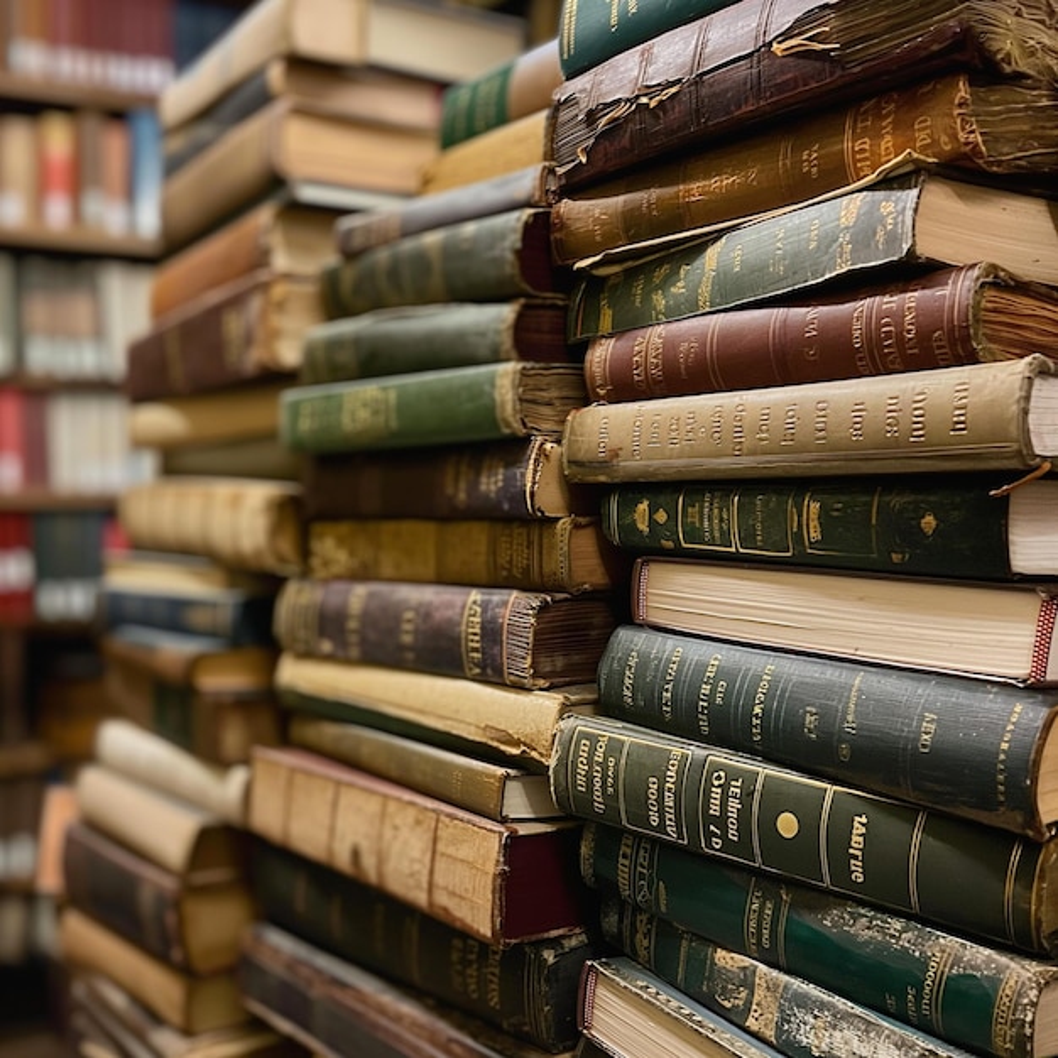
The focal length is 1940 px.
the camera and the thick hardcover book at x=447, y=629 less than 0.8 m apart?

no

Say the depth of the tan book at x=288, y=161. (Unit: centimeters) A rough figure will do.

Roughly 133 cm.

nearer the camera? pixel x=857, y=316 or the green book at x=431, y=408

Going with pixel x=857, y=316.

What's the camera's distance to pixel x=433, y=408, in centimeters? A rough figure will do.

Maybe 114 cm.

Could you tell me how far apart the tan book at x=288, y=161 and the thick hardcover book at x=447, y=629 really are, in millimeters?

Looks like 380 mm.

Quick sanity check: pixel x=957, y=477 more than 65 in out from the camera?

no

